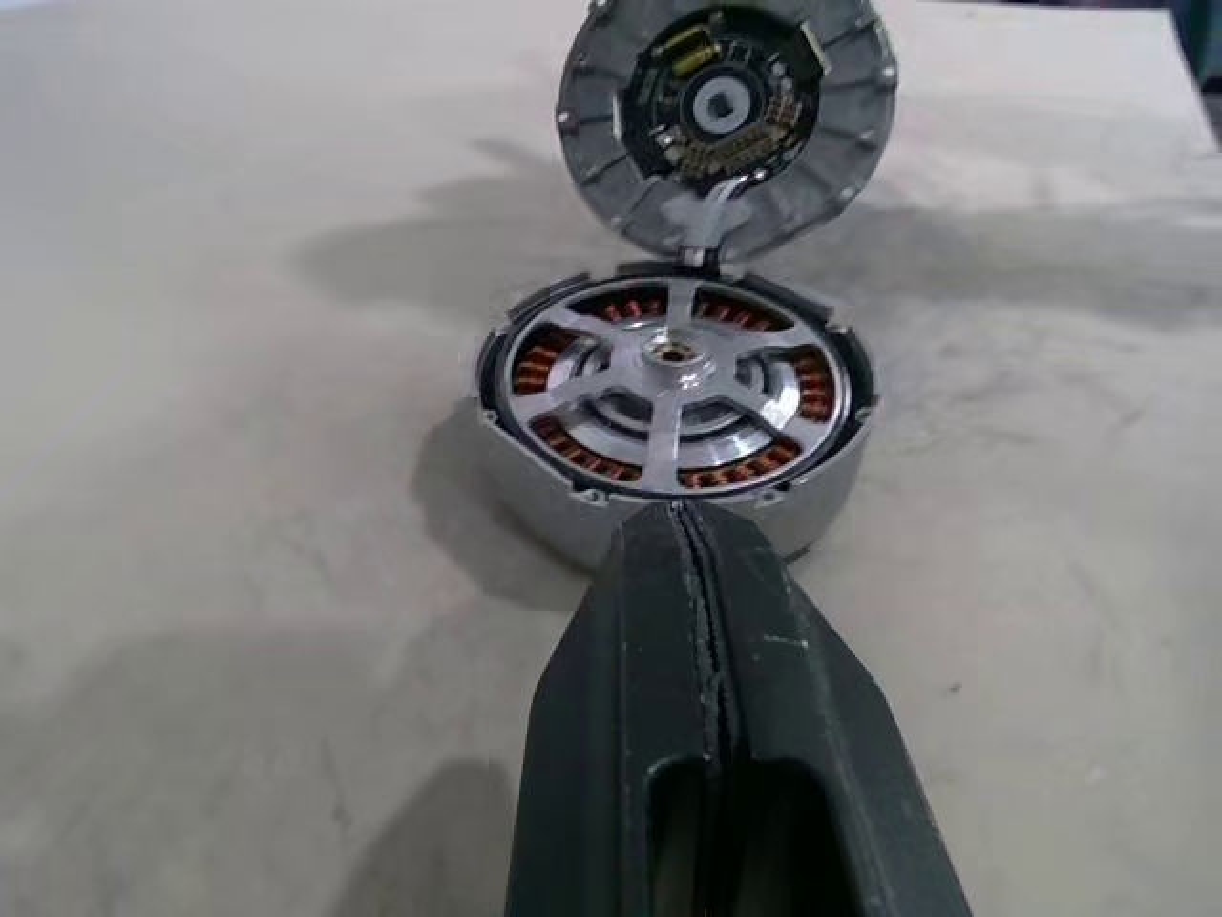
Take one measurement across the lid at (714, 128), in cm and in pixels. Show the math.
Physical size ≈ 8.6 cm
Edges: (560, 128), (888, 128)
Apparent size = 888 − 560 = 328 px
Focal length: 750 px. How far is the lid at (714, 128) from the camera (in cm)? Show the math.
Distance from the camera = focal length × physical size ÷ apparent size = 750 × 8.6 ÷ 328 = 19.7 cm
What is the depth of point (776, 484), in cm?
14.8
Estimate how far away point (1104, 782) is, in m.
0.13
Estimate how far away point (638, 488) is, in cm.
14.4
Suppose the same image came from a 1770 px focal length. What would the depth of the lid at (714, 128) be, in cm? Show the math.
Distance from the camera = focal length × physical size ÷ apparent size = 1770 × 8.6 ÷ 328 = 46.4 cm
